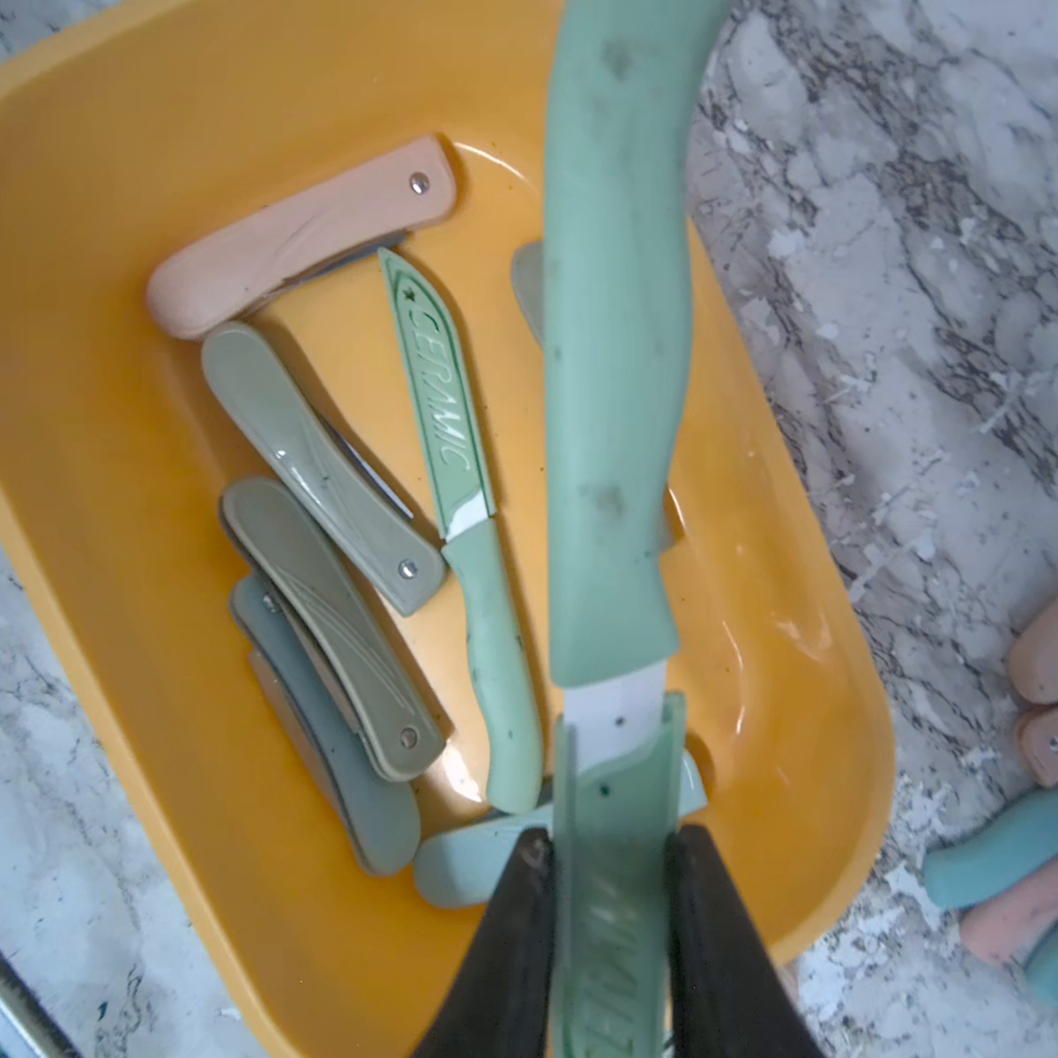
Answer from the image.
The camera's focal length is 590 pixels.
**Question:** From the image, estimate how long the light green fruit knife at (x=279, y=538) really is. Measure in cm. Number only.
**Answer:** 9.8

**Question:** From this vantage point, how far off is the light green fruit knife at (x=279, y=538) (cm)? Number only.
**Answer:** 17.6

